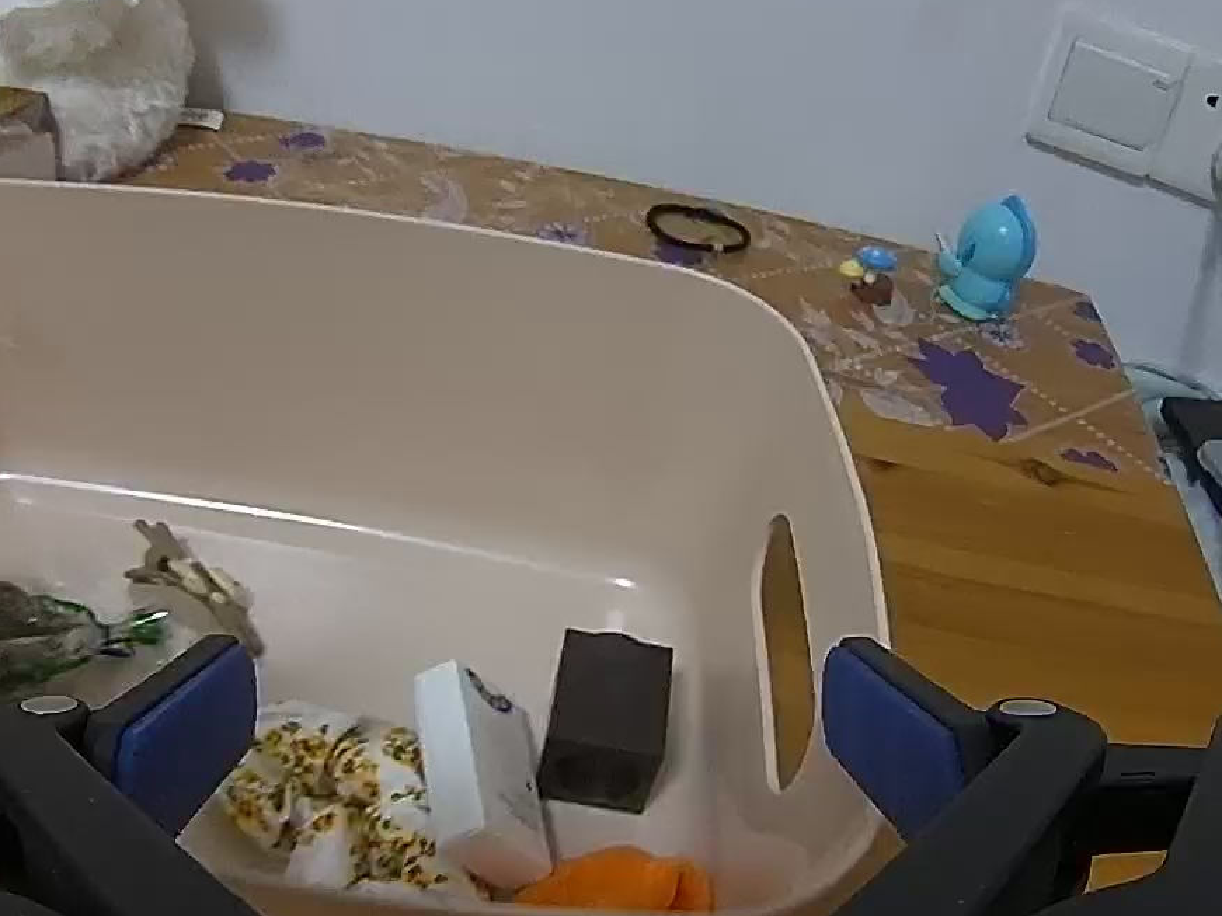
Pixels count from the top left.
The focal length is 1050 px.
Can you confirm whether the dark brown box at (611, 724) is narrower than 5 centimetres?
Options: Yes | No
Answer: Yes
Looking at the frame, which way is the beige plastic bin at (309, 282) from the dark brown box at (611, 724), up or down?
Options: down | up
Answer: up
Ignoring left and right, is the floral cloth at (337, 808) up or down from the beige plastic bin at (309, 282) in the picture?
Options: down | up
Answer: down
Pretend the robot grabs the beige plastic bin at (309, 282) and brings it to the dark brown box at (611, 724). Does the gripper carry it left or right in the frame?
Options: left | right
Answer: right
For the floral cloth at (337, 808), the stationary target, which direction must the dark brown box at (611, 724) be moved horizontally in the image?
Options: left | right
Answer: left
